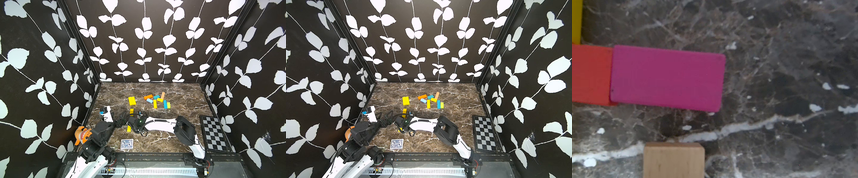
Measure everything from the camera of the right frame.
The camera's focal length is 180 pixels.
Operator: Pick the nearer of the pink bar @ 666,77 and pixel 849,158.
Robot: The pink bar @ 666,77
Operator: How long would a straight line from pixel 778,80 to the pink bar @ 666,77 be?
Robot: 6.7 centimetres
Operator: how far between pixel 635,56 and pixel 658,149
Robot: 4.7 centimetres
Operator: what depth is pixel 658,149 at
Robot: 7.7 centimetres
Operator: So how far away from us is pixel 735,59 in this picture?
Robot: 11.6 centimetres
